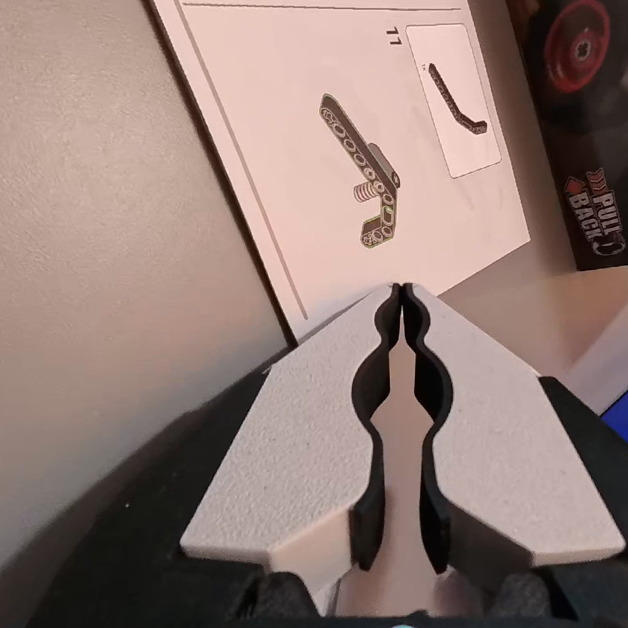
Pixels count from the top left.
**Can you tell if the spot at (x=312, y=435) is closer to the camera than the spot at (x=156, y=262)?**
Yes

**What's the camera depth reading for the spot at (x=194, y=397), in metres?**
0.121 m

**Estimate how far from the lens the spot at (x=210, y=178) is. Answer in metres.**
0.127 m

**Measure how far the spot at (x=194, y=397) and the spot at (x=312, y=435) are from each other. Answer in metres.**
0.048 m

**Please tell me the depth of the spot at (x=267, y=31) as seen from the camera. Answer in metres.**
0.137 m

**Distance from the spot at (x=289, y=413) to the spot at (x=404, y=408), in metres?**
0.079 m

**How distant is the spot at (x=210, y=178) from the spot at (x=267, y=31), in metres?**
0.046 m

**Given the spot at (x=404, y=408) and the spot at (x=289, y=413), return the one farther from the camera.**
The spot at (x=404, y=408)

